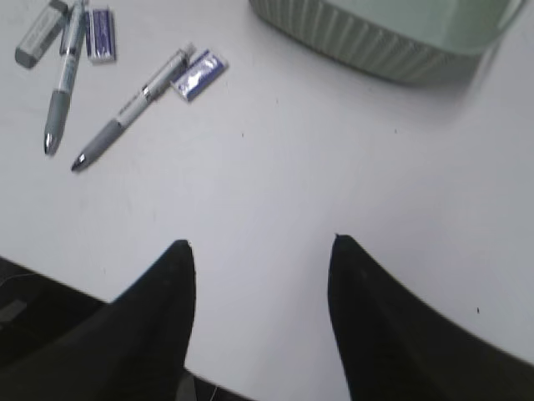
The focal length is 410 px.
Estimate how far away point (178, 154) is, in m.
0.335
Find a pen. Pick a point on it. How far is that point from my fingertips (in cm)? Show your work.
Where the fingertips would meet: at (264, 270), depth ≈ 12.1 cm
Pen: at (178, 62), depth ≈ 34.0 cm
Ahead = object depth - fingertip depth = 34.0 - 12.1 = 21.9 cm
Right of the fingertips ≈ -7.3 cm
Down from the fingertips ≈ -12.7 cm
Total distance = √(ahead² + right² + down²) = √(21.9² + (-7.3)² + (-12.7)²) = 26.3 cm
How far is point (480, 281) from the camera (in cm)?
33.1
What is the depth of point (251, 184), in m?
0.334
